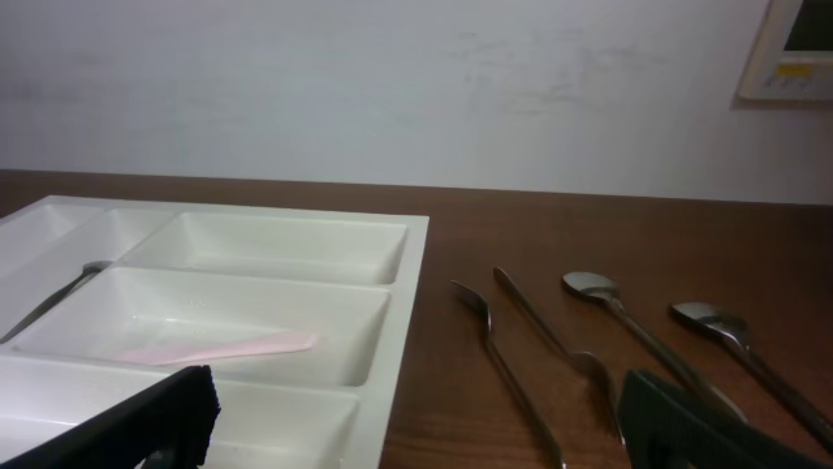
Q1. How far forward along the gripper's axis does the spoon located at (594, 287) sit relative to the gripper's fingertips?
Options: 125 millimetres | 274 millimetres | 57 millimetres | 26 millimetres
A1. 274 millimetres

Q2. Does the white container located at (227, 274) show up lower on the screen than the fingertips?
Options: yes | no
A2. no

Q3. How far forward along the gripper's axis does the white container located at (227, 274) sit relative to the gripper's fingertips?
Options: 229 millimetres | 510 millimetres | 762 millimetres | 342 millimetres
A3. 229 millimetres

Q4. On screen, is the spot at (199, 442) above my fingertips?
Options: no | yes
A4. no

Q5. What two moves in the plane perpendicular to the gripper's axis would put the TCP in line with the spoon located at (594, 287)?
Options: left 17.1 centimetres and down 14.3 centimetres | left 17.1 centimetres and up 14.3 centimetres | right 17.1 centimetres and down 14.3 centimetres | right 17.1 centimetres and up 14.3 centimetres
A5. right 17.1 centimetres and down 14.3 centimetres

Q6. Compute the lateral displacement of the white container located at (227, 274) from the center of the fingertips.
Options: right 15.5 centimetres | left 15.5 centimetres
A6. left 15.5 centimetres

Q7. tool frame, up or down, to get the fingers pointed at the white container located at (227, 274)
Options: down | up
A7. down

